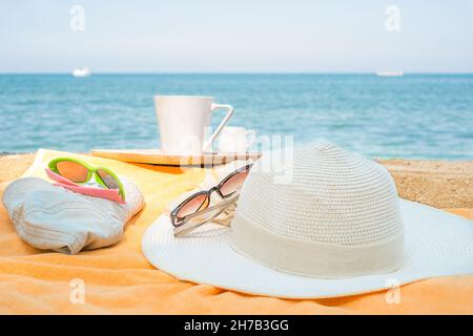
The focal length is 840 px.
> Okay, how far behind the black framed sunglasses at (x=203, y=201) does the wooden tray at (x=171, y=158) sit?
379 millimetres.
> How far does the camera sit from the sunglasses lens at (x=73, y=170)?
1213 millimetres.
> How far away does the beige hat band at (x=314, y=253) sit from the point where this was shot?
931 millimetres.
